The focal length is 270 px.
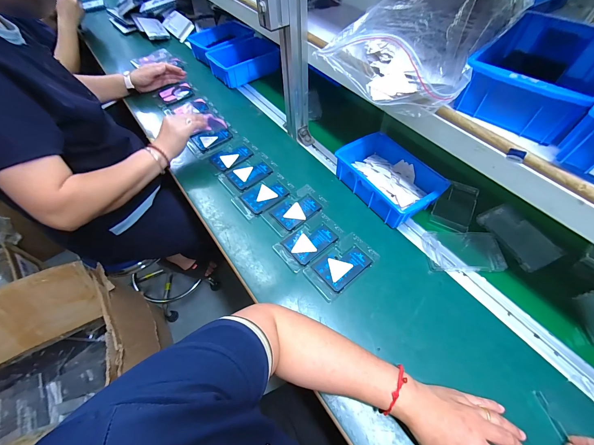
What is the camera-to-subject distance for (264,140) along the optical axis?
667mm

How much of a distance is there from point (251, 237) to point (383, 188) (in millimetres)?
279

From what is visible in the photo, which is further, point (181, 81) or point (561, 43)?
point (181, 81)

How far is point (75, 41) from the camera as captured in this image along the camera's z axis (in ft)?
2.92

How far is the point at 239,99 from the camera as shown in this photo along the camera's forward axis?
775 millimetres

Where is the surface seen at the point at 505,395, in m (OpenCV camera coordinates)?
(0.290, 0.241, 0.369)

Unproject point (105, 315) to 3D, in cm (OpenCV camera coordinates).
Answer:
(-49.2, 24.1, 69.2)

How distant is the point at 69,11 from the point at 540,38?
124.5 cm

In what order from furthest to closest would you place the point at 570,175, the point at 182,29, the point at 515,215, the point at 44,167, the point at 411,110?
the point at 182,29, the point at 515,215, the point at 44,167, the point at 411,110, the point at 570,175

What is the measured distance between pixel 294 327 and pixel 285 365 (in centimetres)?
4.9

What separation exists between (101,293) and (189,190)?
1.395ft

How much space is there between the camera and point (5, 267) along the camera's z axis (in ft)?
2.92

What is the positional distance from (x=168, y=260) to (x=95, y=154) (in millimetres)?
502

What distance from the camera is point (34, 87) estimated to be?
454 mm

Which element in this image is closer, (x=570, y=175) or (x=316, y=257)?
(x=570, y=175)

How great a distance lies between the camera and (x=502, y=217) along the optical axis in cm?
52.3

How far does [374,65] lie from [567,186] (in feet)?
0.98

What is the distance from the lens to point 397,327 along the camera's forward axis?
0.42m

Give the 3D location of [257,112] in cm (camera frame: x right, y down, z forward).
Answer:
(-10.9, -30.4, 73.9)

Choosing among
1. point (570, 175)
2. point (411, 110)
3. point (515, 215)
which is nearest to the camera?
point (570, 175)

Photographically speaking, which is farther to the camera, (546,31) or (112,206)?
(112,206)

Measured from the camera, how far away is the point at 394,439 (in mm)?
350

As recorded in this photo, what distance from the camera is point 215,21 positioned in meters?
0.99
